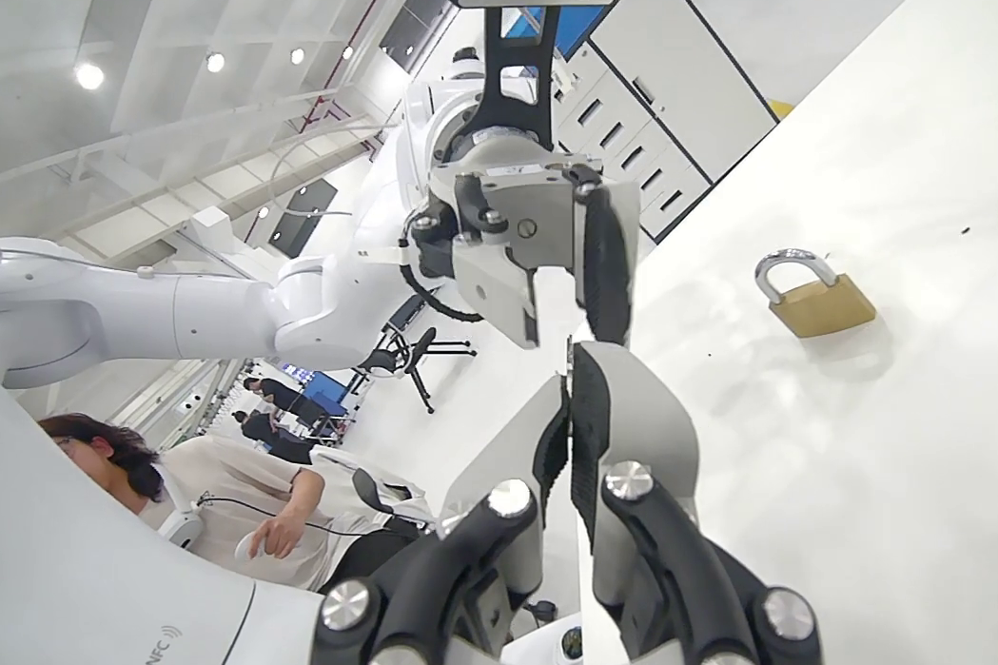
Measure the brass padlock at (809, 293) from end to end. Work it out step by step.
Real size: about 5.9 cm
Edge pixels: (770, 254), (845, 329)
Apparent size = sqrt((845 - 770)^2 + (329 - 254)^2) = 106 px
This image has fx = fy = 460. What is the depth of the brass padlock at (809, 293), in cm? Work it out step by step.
Depth = focal length * real size / apparent size = 460 * 5.9 / 106 = 25.6 cm
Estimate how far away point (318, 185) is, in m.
5.474
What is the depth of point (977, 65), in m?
0.270
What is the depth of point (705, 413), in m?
0.304
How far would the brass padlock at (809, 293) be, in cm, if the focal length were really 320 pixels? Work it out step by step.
Depth = focal length * real size / apparent size = 320 * 5.9 / 106 = 17.8 cm
